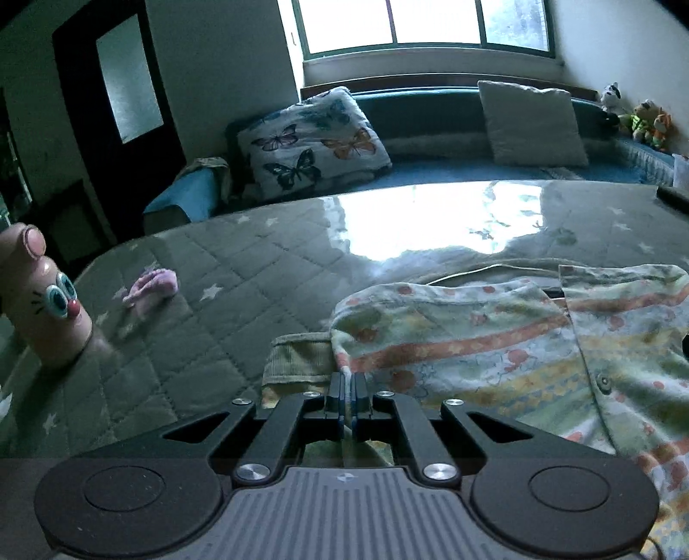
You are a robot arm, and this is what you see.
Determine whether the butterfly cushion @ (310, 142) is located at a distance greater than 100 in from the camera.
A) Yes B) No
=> B)
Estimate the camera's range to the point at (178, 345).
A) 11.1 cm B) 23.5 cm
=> B)
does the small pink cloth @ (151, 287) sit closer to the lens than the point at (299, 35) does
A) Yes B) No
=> A)
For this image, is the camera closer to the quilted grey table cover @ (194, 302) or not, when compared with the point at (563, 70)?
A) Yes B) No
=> A)
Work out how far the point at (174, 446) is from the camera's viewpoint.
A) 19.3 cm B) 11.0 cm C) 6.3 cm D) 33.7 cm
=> C)
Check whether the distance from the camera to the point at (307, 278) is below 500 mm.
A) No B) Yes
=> B)
